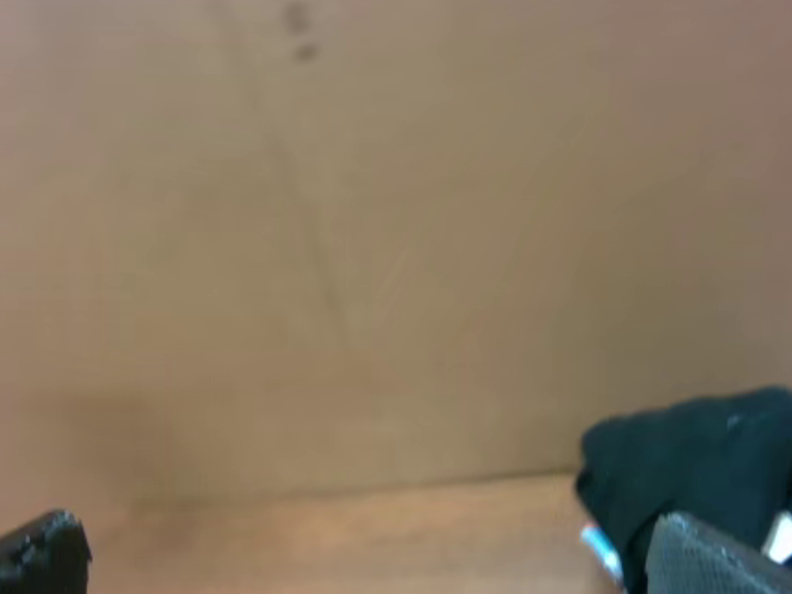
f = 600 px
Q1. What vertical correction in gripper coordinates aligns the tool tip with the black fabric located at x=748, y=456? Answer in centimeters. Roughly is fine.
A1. 17 cm down.

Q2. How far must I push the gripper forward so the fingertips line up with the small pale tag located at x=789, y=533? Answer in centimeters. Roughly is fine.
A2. About 20 cm.

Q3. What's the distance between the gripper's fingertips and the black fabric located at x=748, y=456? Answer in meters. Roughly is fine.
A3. About 0.39 m.

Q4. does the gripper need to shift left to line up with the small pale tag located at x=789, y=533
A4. No.

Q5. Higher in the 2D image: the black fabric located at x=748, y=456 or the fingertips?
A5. The black fabric located at x=748, y=456.

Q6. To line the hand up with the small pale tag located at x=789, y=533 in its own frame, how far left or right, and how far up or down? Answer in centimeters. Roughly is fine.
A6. 25 cm right, 19 cm down.

